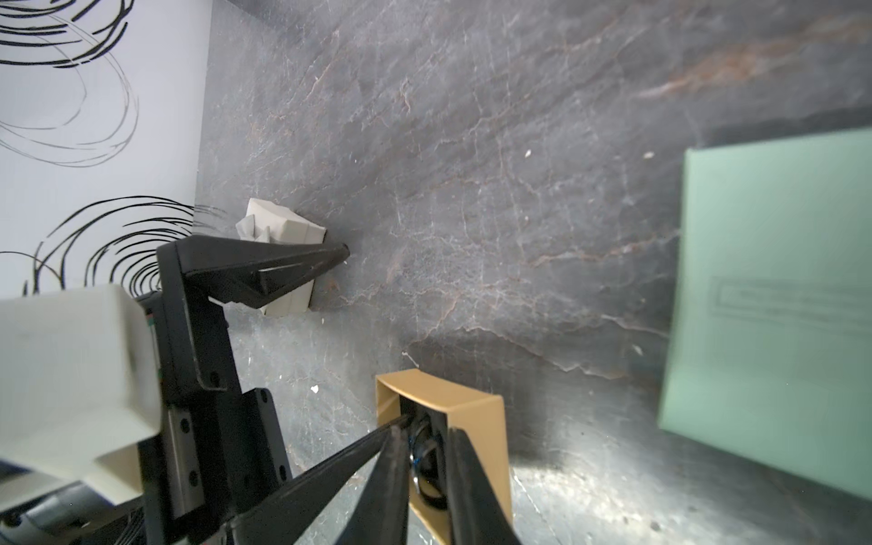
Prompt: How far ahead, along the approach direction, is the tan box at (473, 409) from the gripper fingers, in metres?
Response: Looking down the gripper's axis, the fingertips are behind the tan box at (473, 409) by 0.013 metres.

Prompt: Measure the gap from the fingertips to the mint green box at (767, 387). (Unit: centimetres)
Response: The distance separating the mint green box at (767, 387) from the fingertips is 9.2 centimetres.

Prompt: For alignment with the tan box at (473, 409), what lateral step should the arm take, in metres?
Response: Laterally, the tan box at (473, 409) lies away from the gripper tips by 0.015 metres to the right.

